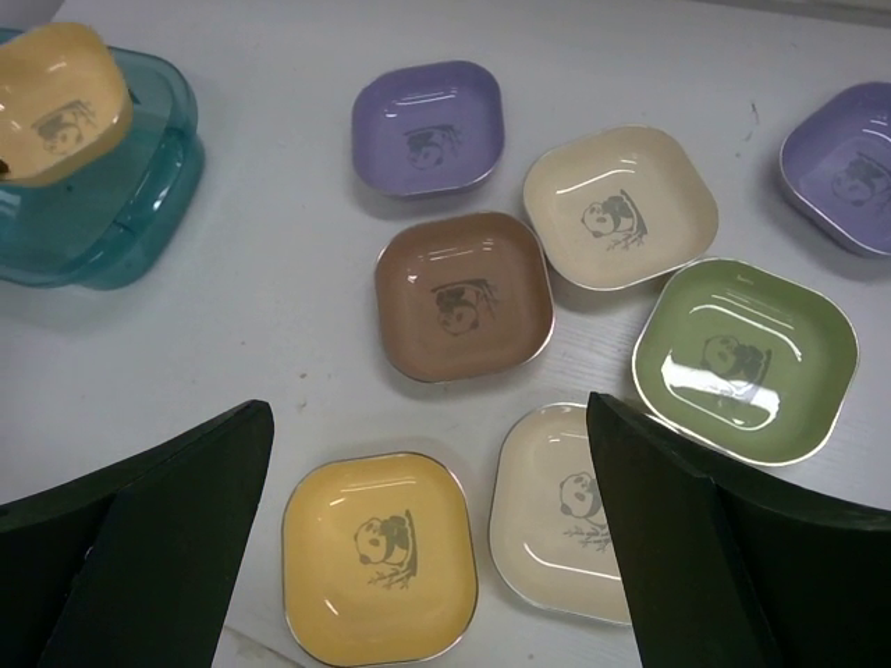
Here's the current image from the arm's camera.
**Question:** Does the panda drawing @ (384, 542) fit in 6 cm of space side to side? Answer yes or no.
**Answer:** Yes

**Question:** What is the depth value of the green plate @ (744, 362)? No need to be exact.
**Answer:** 0.43 m

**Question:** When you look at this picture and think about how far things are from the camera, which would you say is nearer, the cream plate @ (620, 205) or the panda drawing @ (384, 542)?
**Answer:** The panda drawing

